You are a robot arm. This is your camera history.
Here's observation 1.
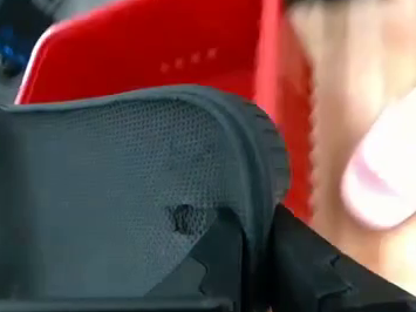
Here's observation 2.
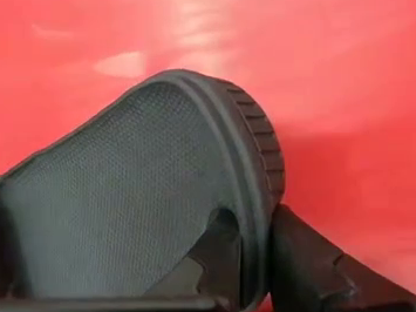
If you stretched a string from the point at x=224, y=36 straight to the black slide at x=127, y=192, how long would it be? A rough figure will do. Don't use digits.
Ten centimetres
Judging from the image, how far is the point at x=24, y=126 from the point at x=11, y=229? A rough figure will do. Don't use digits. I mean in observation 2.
Eight centimetres
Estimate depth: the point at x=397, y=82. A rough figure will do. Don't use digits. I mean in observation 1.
Fifty centimetres
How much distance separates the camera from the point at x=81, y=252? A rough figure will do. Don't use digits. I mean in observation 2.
Sixteen centimetres
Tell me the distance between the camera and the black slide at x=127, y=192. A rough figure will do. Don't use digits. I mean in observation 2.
Fifteen centimetres
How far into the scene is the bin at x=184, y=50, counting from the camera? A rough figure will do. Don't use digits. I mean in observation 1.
Sixty-four centimetres
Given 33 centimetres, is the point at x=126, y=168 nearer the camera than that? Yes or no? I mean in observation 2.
Yes
